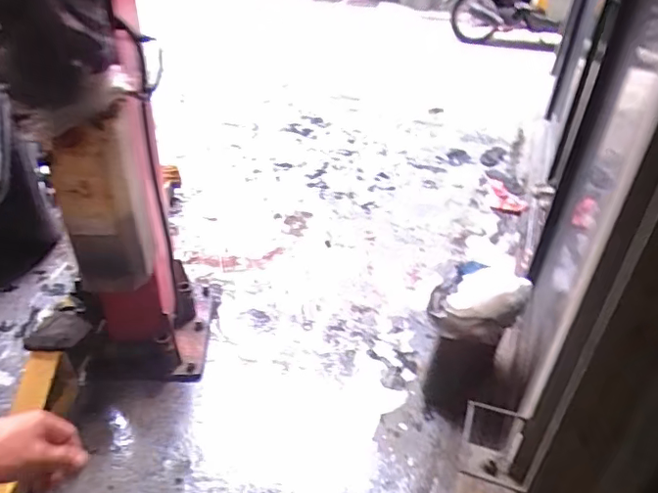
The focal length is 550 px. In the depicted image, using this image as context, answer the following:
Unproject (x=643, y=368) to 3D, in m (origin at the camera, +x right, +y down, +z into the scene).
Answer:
(0.475, 0.184, 0.824)

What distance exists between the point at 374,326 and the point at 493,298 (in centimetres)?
49.3

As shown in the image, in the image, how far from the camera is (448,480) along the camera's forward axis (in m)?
1.447

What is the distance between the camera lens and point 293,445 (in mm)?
1566

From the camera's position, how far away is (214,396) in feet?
5.480

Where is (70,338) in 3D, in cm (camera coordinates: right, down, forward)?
(-69.3, 24.8, 144.2)

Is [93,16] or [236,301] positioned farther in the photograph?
[236,301]

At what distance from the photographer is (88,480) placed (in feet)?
4.631

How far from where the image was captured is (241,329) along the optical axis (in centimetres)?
190.9

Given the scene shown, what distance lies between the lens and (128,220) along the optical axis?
1.320 meters

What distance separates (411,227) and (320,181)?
0.558 metres

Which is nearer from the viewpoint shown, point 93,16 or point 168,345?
point 93,16

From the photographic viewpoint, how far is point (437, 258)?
238.0cm

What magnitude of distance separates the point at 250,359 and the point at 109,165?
35.42 inches

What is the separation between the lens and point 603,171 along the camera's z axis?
6.705 ft

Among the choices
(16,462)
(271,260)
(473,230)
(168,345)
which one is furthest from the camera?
(473,230)

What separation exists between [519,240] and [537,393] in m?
1.262

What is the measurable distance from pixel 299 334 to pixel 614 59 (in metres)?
1.315

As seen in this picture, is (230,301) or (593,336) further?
(230,301)

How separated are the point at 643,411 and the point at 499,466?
549mm

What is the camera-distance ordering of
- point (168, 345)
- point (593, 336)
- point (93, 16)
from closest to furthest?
point (593, 336)
point (93, 16)
point (168, 345)

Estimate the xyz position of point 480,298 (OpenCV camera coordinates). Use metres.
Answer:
(0.438, 0.152, 1.582)

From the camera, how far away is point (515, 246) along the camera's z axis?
232.1cm
